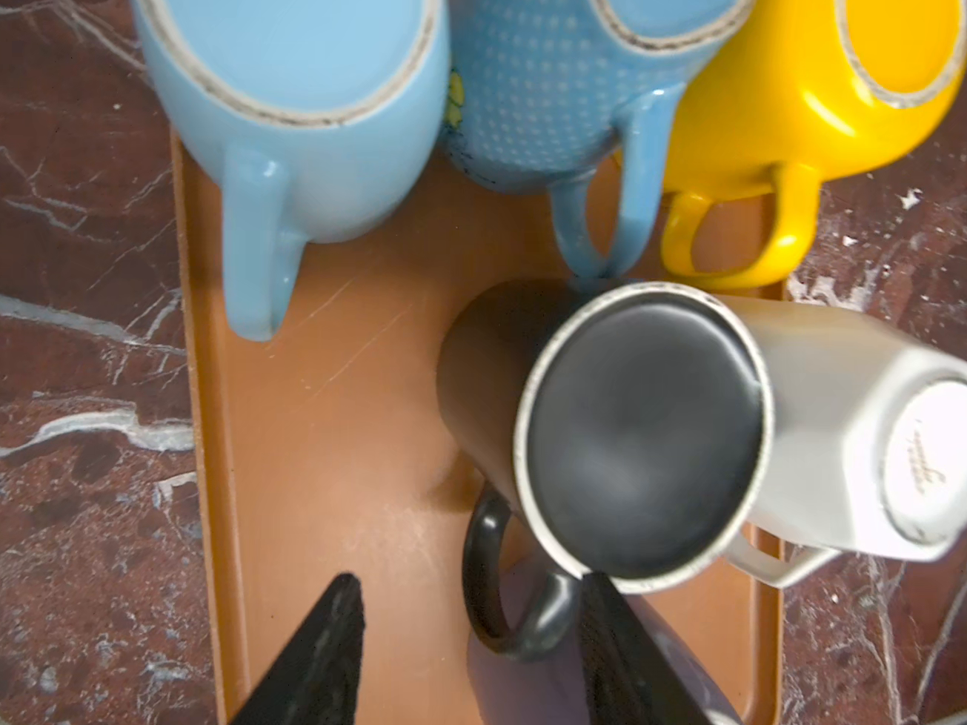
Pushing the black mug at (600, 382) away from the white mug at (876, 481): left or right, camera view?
left
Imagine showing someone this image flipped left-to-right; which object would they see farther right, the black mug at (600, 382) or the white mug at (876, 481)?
the black mug
